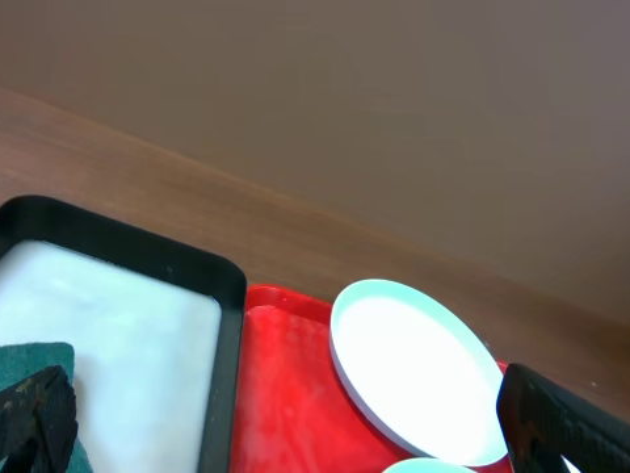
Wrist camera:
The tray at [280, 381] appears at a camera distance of 32.8 centimetres.
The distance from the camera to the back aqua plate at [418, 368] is 41.0 centimetres.
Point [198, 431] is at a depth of 26.1 centimetres.
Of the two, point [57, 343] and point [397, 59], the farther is point [397, 59].
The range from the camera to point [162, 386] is 27.4 centimetres.
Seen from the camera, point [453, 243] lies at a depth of 69.5 centimetres.
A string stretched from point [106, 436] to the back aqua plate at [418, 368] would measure 27.9 centimetres.
